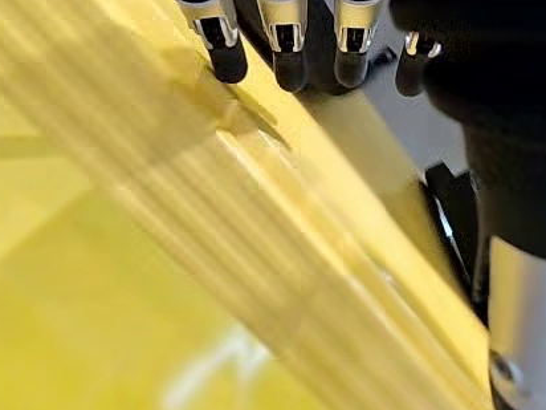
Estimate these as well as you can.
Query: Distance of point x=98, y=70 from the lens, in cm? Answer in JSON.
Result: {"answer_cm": 11.0}
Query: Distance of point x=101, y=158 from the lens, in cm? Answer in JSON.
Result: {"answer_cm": 12.0}
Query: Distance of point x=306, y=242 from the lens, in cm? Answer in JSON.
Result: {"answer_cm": 12.6}
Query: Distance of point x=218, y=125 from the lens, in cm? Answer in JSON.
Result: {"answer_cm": 11.9}
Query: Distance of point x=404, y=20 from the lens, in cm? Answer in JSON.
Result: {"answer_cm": 6.2}
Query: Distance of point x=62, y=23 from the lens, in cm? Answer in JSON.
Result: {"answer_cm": 10.6}
